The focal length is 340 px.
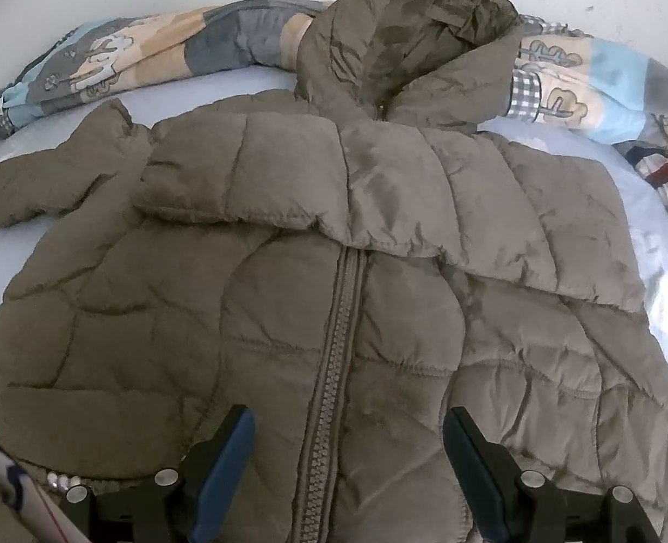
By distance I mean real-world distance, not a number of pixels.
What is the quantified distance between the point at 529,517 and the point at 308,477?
0.092 meters

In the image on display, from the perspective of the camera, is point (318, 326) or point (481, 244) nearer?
point (318, 326)

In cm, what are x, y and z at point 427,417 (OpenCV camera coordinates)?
(4.1, 6.3, 13.2)

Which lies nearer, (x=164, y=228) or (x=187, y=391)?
(x=187, y=391)

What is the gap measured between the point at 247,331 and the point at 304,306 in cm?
3.1

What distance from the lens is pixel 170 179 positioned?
0.184 meters

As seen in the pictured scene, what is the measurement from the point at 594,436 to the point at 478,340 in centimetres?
9.1

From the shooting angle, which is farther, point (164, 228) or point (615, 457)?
point (164, 228)

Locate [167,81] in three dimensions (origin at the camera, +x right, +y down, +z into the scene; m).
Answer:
(-0.317, -0.377, 0.510)

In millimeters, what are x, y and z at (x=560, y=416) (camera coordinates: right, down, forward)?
(117, 70, 131)

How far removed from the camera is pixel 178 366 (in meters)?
0.143

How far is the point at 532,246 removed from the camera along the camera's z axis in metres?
0.194

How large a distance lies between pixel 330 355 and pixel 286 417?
35 mm

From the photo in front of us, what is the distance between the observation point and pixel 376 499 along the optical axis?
0.109 metres

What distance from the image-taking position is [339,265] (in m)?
0.185

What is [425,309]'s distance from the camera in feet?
0.553

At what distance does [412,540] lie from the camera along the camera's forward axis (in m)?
0.097

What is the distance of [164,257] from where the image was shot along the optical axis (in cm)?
17.7

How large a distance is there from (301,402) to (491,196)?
0.187 meters

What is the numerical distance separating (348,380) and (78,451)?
5.60 inches

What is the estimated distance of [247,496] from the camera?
109 mm
